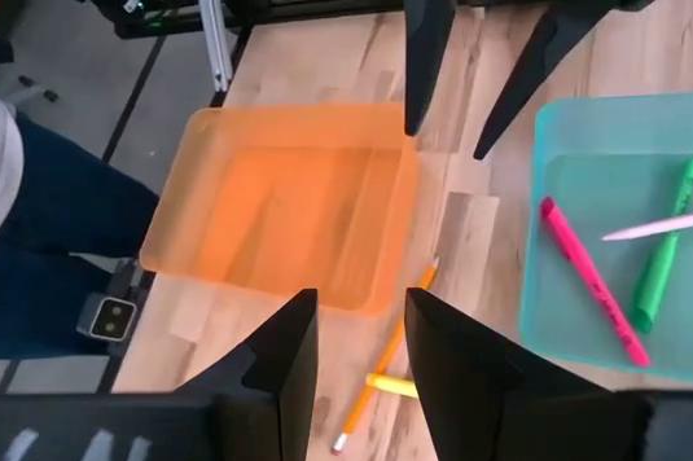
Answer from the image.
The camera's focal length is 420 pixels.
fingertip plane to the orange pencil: 176 mm
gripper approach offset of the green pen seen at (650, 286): 167 mm
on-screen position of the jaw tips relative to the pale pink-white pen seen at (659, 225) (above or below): below
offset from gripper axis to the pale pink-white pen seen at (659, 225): right 229 mm, down 45 mm
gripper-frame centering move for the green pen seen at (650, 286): right 218 mm, down 83 mm
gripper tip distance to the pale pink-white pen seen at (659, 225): 299 mm
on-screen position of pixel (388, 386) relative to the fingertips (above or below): below
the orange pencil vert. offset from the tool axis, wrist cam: down 218 mm
